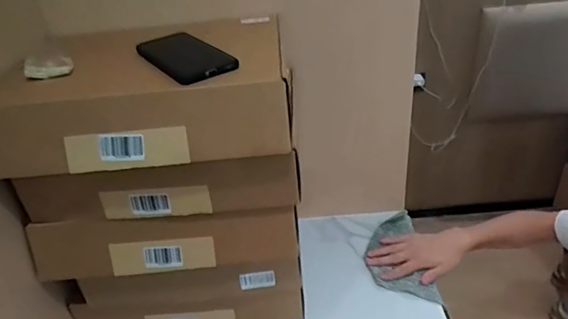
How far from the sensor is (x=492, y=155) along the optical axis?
6.272 feet

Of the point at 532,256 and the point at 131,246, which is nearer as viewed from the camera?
the point at 131,246

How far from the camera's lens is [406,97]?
2.647 ft

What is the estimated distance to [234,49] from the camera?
0.57 m

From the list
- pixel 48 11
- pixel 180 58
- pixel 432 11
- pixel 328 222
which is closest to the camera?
pixel 180 58

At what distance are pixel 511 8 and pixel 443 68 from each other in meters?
0.30

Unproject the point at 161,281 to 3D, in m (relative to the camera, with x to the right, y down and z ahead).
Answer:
(-0.173, 0.172, 0.638)

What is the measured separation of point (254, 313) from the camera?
0.70 m

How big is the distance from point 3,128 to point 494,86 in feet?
5.52

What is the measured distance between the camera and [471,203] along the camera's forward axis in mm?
2107

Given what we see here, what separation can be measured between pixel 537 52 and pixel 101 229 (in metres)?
1.65

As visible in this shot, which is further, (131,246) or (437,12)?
(437,12)

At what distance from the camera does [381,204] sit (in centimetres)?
92.0

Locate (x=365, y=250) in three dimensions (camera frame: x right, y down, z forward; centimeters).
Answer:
(15.2, 16.9, 84.1)

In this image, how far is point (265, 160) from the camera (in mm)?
531

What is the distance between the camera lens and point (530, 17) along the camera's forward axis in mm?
1600

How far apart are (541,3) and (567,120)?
490 millimetres

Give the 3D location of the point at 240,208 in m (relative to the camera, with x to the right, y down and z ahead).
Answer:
(-0.056, 0.063, 0.579)

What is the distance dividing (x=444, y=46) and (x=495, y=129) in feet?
1.39

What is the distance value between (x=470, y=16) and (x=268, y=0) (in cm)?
118.4

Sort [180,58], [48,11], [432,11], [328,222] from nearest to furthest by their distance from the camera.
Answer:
[180,58] → [48,11] → [328,222] → [432,11]

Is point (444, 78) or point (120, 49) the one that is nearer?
point (120, 49)

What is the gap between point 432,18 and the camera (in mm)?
1650
